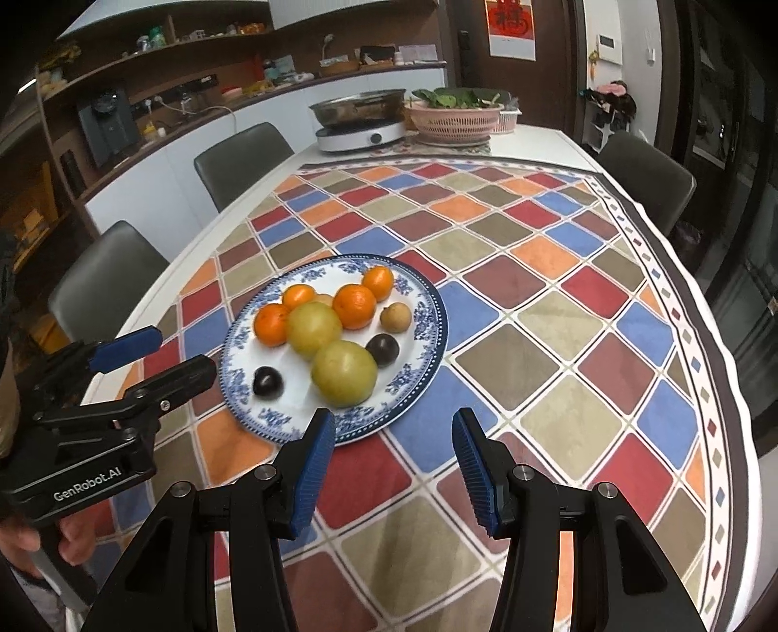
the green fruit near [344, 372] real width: 4.4 centimeters
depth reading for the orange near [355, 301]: 25.2 centimeters
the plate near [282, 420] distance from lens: 21.4 centimeters
